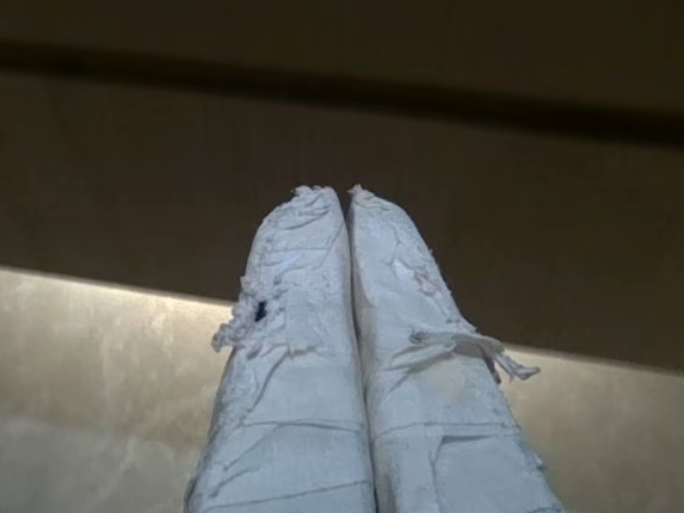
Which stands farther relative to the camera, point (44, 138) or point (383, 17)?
point (44, 138)

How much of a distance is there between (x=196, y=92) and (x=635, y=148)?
0.30 m

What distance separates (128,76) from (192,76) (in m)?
0.05

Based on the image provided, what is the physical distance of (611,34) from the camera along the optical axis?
1.492ft

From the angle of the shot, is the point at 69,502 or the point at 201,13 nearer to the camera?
the point at 201,13

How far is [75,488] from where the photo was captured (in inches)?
32.50

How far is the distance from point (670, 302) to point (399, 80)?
12.19 inches

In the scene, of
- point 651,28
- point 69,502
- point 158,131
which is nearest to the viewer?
point 651,28

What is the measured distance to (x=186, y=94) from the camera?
53.7cm

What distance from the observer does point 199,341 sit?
94.7cm

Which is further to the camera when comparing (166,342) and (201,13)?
(166,342)

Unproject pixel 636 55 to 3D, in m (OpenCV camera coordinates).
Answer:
(0.170, -0.117, 0.465)

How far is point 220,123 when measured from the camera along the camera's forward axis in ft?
1.82

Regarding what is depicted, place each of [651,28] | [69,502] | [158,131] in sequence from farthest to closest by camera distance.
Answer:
[69,502] > [158,131] > [651,28]

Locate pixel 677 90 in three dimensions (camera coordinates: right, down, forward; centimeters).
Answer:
(19.9, -10.0, 48.0)

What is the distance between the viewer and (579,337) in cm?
69.1

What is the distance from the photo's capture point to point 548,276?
2.088ft

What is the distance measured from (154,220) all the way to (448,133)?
269mm

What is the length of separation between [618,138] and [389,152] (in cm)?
15.1

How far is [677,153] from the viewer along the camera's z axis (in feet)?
1.71

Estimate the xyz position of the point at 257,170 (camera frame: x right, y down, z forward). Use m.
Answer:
(-0.066, -0.066, 0.589)

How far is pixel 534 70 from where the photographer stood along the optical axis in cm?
48.2
